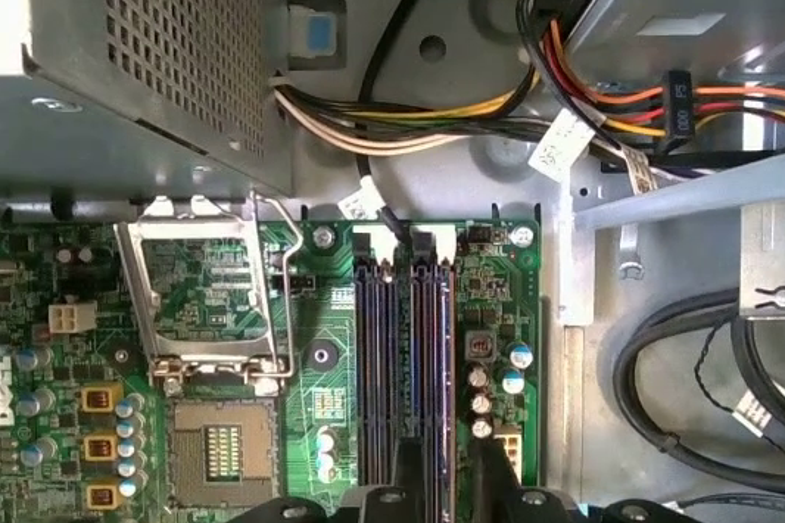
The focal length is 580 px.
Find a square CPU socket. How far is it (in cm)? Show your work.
Position in the image: (226, 447)
Opposite edges: (222, 401), (222, 504)
Size in the image = 504 - 401 = 103 px
Actual size ~ 4.0 cm
Distance from the camera = focal length * actual size / size in the image = 580 * 4.0 / 103 = 22.5 cm
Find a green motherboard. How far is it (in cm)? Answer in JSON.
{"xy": [27, 382], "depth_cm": 21.8}
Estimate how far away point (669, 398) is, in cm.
23.4
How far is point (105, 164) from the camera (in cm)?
13.8
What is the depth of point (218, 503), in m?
0.22
